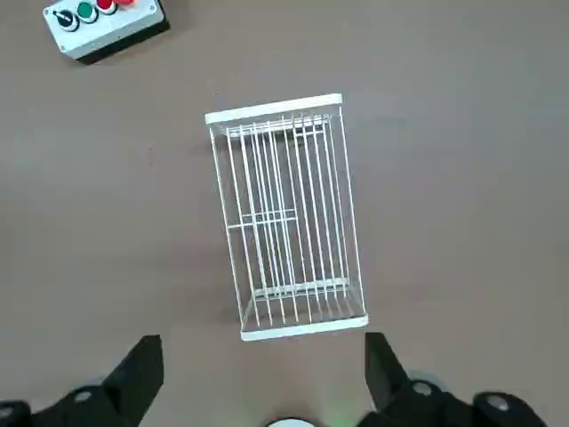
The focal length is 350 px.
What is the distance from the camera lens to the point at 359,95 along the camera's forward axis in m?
0.60

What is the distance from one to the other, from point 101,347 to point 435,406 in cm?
73.2

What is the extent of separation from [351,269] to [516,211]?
319 mm

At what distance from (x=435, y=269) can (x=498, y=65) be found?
377mm

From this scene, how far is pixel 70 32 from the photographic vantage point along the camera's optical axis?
0.54 m

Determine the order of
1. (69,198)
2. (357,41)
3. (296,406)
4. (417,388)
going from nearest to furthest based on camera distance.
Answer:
(417,388) → (357,41) → (69,198) → (296,406)

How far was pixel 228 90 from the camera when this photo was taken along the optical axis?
23.91 inches

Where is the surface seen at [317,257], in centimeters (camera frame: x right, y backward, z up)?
(6.0, -63.9, -7.9)

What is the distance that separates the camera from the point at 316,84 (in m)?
0.60

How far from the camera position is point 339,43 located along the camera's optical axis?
595mm

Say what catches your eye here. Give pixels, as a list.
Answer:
- rack (285, 218)

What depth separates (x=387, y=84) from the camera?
0.60 meters

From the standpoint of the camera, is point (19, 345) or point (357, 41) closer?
point (357, 41)

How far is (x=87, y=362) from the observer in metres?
0.67

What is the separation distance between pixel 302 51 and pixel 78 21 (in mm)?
359

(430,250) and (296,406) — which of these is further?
(296,406)

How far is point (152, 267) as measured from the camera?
64.6 cm

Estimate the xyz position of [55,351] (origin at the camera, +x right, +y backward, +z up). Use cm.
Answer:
(-45.1, -66.9, -26.8)
